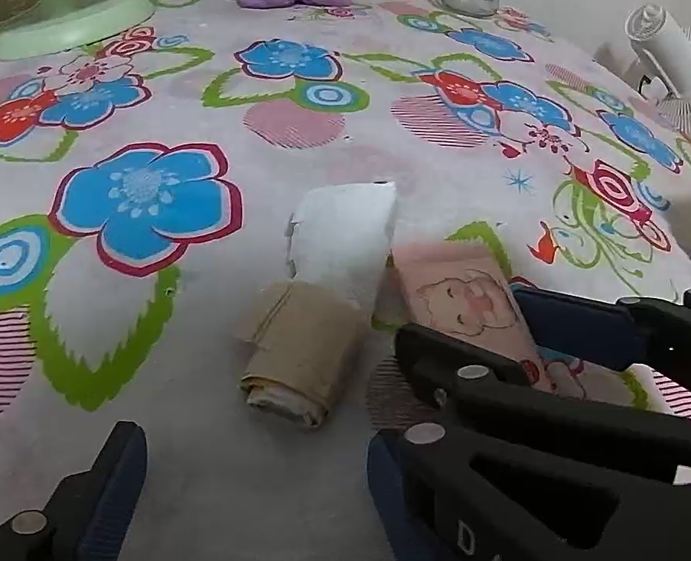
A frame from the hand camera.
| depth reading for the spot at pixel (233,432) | 12 cm |
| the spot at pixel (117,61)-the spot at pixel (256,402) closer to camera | The spot at pixel (256,402) |
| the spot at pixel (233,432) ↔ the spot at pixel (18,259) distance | 11 cm |
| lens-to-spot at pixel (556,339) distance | 15 cm |
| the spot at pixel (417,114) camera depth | 26 cm |
